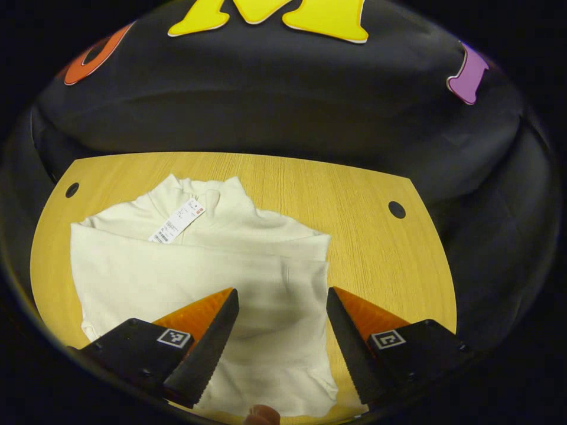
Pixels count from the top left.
How far back from the lens is the wooden table located at (378, 254)?
A: 158 millimeters
B: 325 millimeters
C: 77 millimeters
D: 38 millimeters

B

whether point (340, 313) is farther from the viewer than point (315, 112)
A: No
B: Yes

A

What's the camera depth reading for point (299, 243)?
A: 496 millimeters
B: 113 millimeters
C: 303 millimeters
D: 185 millimeters

C

Could you tell me how far apart point (340, 313) and the wooden table located at (378, 254) really are?
A: 379 millimeters
B: 259 millimeters

B

What's the straight distance from point (315, 112) over to point (293, 123)?
A: 39 millimeters
B: 27 millimeters
C: 19 millimeters
D: 56 millimeters

D

